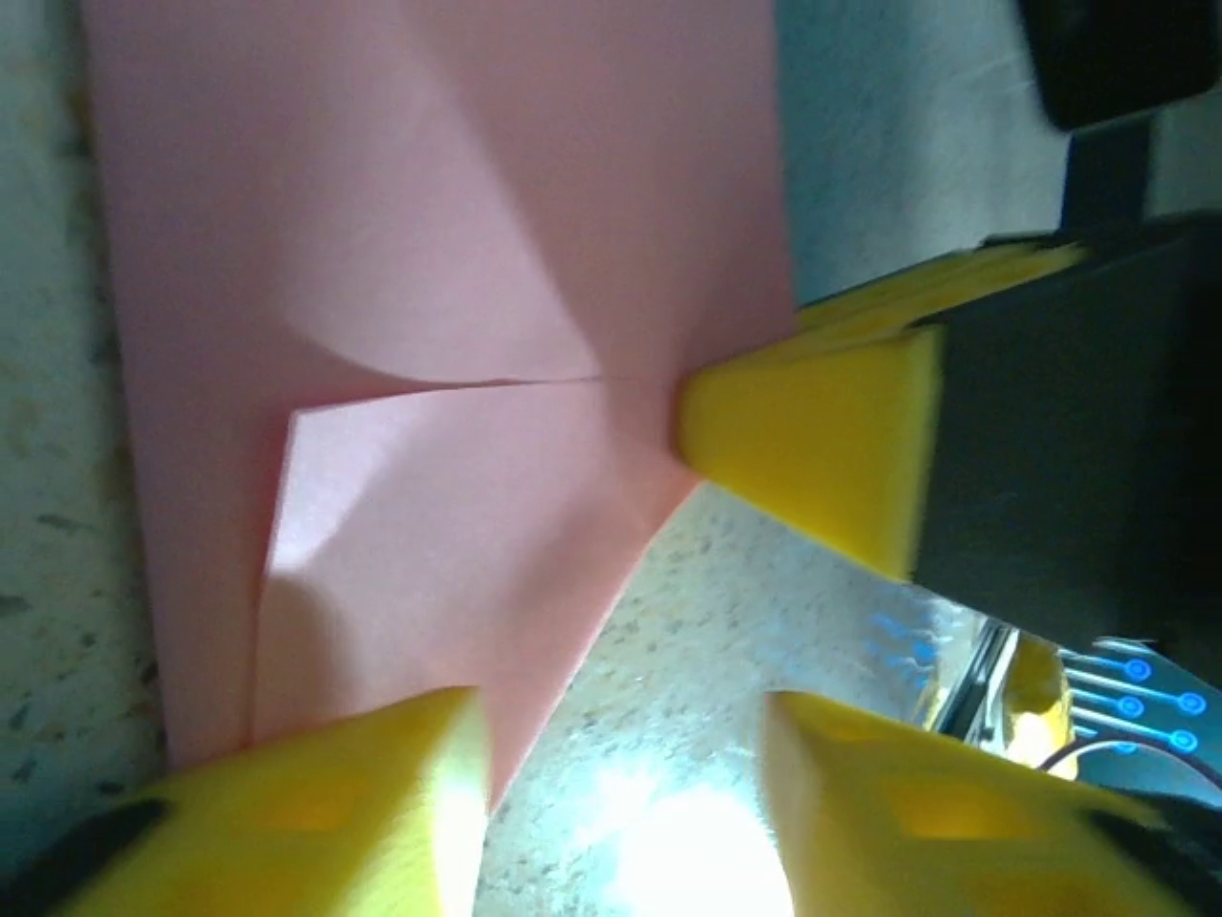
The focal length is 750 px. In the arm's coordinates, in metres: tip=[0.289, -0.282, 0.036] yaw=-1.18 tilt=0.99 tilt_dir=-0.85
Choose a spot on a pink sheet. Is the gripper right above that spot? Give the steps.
Pink sheet: pixel (379, 201)
Going straight down, the gripper lands at: (475, 673)
Offset right in the picture ≈ -0.012 m
Offset up in the picture ≈ 0.065 m
Picture right, in the arm's axes = (cos(yaw), sin(yaw)) = (cos(-1.18), sin(-1.18)) = (0.381, -0.925)
Picture up, in the arm's axes = (-sin(yaw), cos(yaw)) = (0.925, 0.381)
Move = offset right × picture right + offset up × picture up = -0.012 × (0.381, -0.925) + 0.065 × (0.925, 0.381) = (0.056, 0.036) m
New position = tip + move = (0.289, -0.282) + (0.056, 0.036) = (0.345, -0.246) m
Distance to move = √(0.056² + 0.036²) = 0.067 m
Lined up (within 0.02 m)? 0.067 ≥ 0.02, so no
